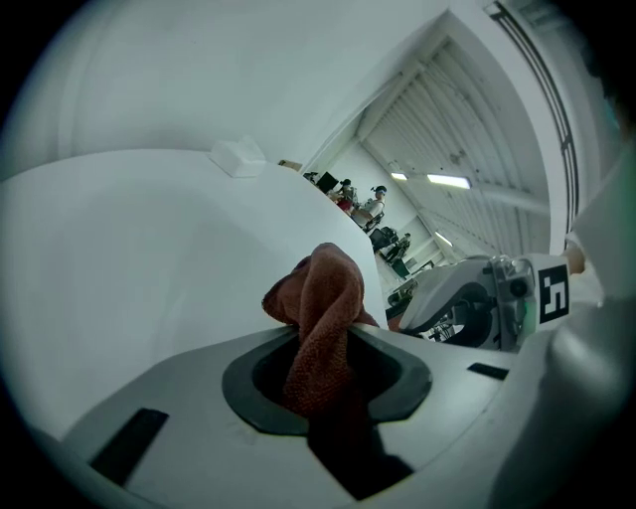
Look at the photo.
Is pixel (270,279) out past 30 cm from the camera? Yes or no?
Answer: No.
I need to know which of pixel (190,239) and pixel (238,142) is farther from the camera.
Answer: Pixel (238,142).
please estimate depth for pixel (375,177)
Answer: 416 cm.
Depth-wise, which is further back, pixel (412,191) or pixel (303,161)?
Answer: Pixel (412,191).
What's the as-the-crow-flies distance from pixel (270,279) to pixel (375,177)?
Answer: 492 cm.
